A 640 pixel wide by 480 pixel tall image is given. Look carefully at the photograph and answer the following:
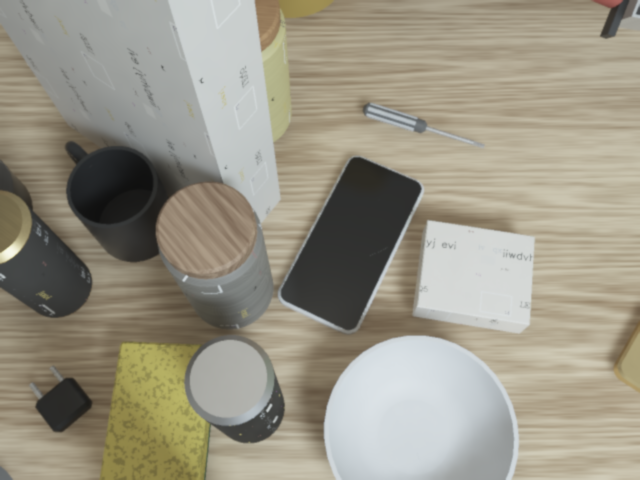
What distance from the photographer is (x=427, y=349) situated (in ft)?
1.66

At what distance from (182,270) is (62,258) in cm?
12.2

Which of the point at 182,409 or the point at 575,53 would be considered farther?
the point at 575,53

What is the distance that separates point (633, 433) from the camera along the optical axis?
51.5 cm

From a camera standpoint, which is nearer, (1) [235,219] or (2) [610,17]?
(1) [235,219]

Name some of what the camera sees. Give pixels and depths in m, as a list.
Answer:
- charger (62, 402): 0.510 m
- mug (117, 199): 0.582 m

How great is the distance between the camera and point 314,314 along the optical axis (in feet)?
1.77

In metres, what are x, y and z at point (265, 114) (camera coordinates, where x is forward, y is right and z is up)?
(0.452, -0.036, 0.083)

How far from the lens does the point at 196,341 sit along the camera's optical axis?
541 millimetres

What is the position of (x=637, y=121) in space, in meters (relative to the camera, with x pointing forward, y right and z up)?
(0.613, 0.285, 0.106)

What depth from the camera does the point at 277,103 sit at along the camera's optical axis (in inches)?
21.75

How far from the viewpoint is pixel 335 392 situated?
0.48m

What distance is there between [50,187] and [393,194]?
0.970ft

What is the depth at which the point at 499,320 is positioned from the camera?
0.52 meters

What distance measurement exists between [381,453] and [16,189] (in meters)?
0.36

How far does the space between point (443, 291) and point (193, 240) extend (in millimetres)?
205

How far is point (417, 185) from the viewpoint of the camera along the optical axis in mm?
581

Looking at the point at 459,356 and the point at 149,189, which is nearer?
the point at 459,356
